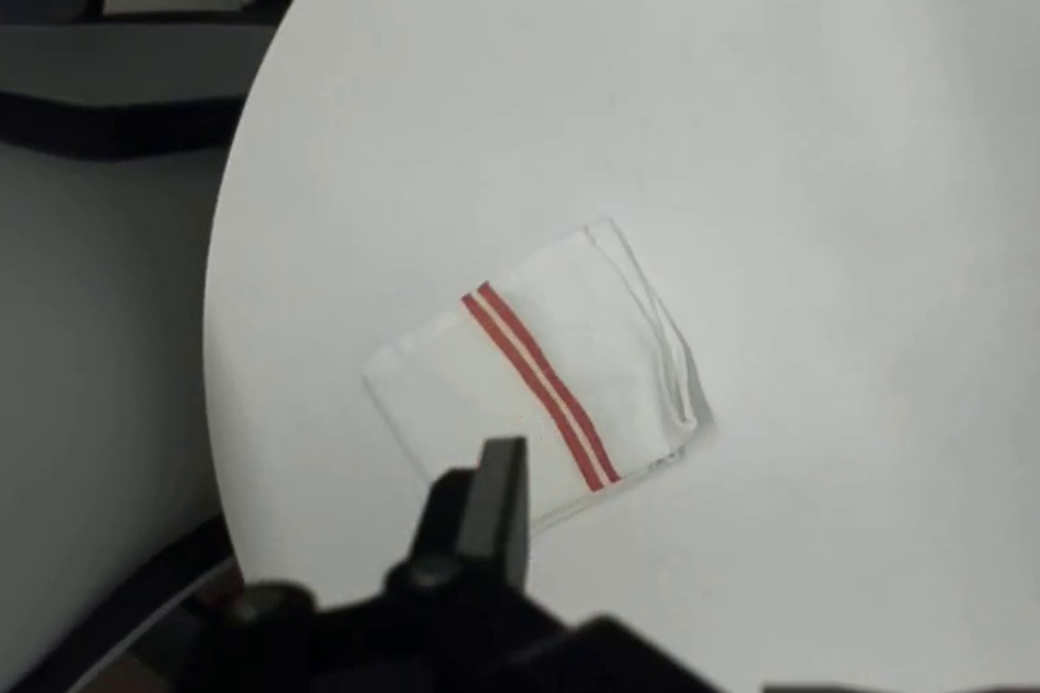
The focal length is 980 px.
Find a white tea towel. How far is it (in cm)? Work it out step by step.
Location: (550, 364)
Edges: (480, 285), (599, 492)
Span in pixels = sqrt((599 - 480)^2 + (492 - 285)^2) = 239 px
Physical span ≈ 14.3 cm
Distance = focal length * physical span / span in pixels = 980 * 14.3 / 239 = 58.6 cm
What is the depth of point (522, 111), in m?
0.550
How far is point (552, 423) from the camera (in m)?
0.589
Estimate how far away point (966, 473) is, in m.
0.516
